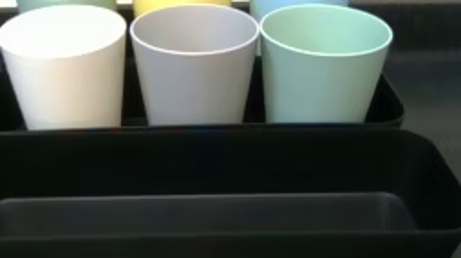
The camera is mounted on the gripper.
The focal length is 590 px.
> The tray at <179, 206> to the pale green cup at <315, 60>, how far? Roughly is fine. Tell me briefly.
Estimated: 0.11m.
> What is the distance between the camera and the white cup at <78, 29>? Roughly is fine. Tell me briefly.
Depth: 0.36m.
> Judging by the image, how wide do you think the pale green cup at <315, 60> is? Roughly is fine. Tell me briefly.
roughly 0.07m
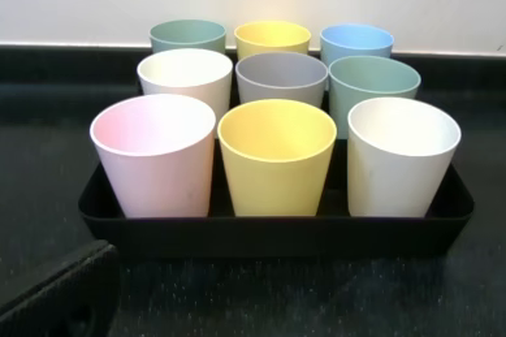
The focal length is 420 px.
> The pink cup at <152, 132> to the yellow cup at <276, 132>, how far? Roughly is fine. Tell me briefly.
Estimated: 0.09m.
> What is the distance between the camera and the yellow cup at <276, 132>? Roughly is fine. Tell me briefly.
Depth: 0.30m.
> Judging by the image, how wide do you think the yellow cup at <276, 132> is? Roughly is fine. Tell me briefly.
roughly 0.06m
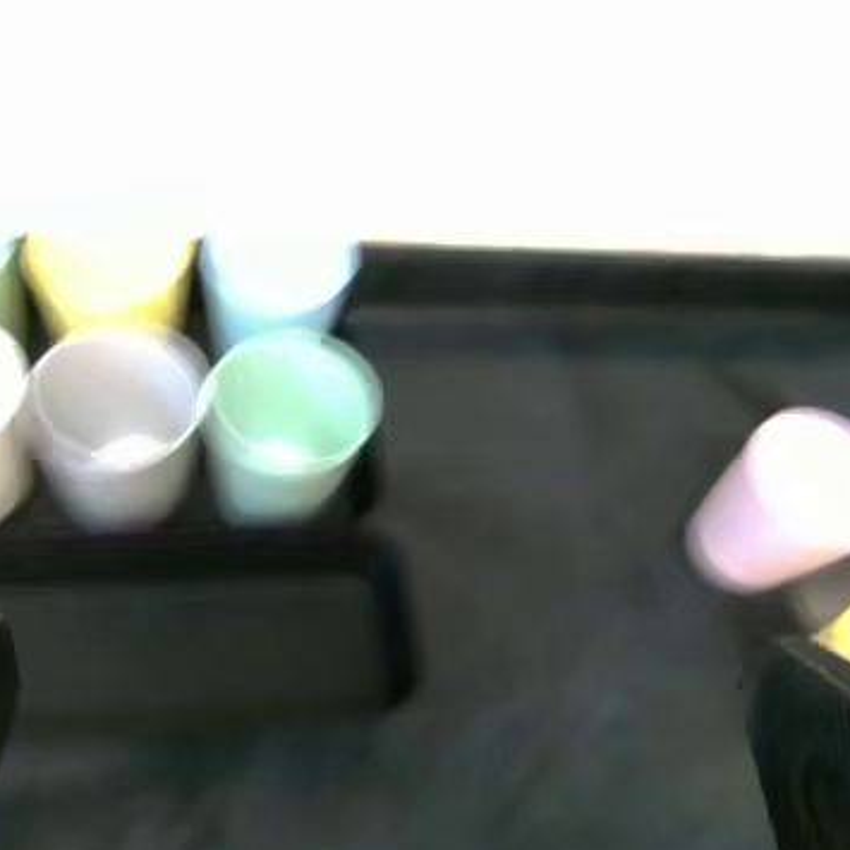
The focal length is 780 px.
> The pink cup at <808, 501> to the yellow cup at <106, 276>, how far? Roughly is fine. Tell me briefly.
Estimated: 0.37m.
> What is the distance between the camera and the pink cup at <808, 501>? Roughly is fine. Tell me briefly.
Depth: 0.39m.
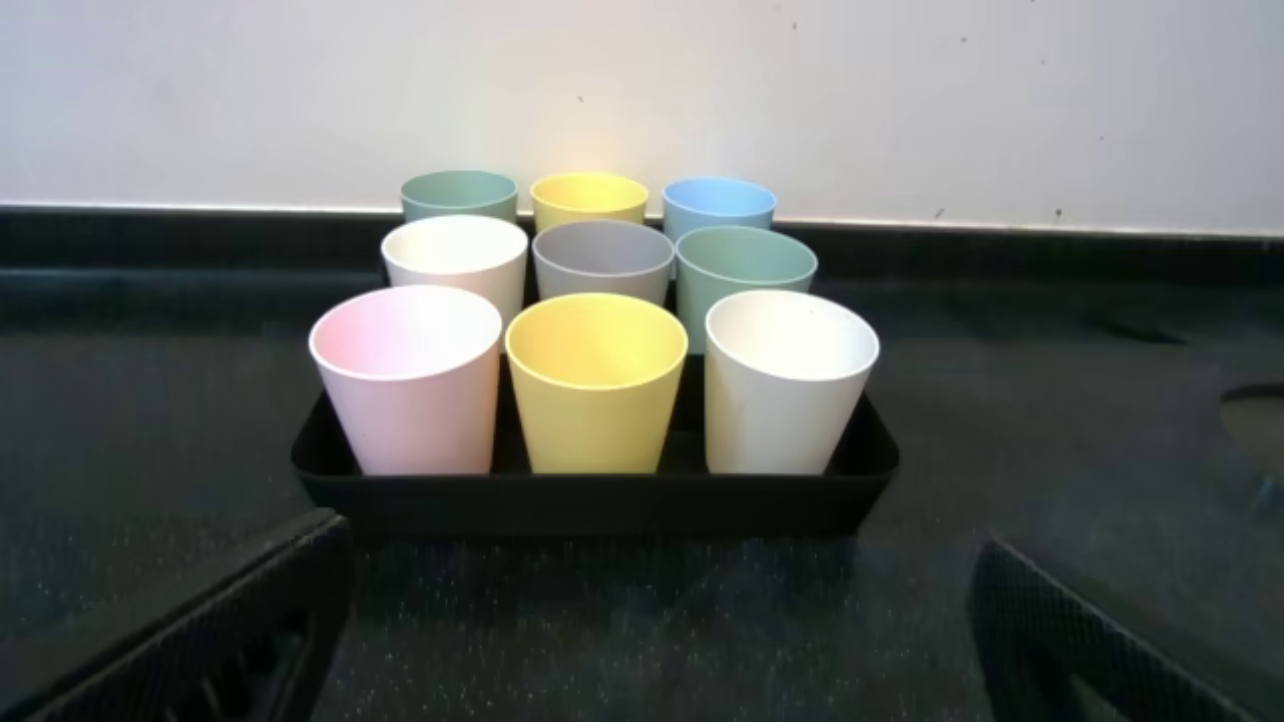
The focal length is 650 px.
> The white cup at <791, 351> to the pink cup at <404, 343>, how far? Roughly is fine. Tell me briefly.
Estimated: 0.18m.
> What is the distance between the camera and the yellow cup at <594, 343>? Roughly is fine. Tell me briefly.
Depth: 0.30m.
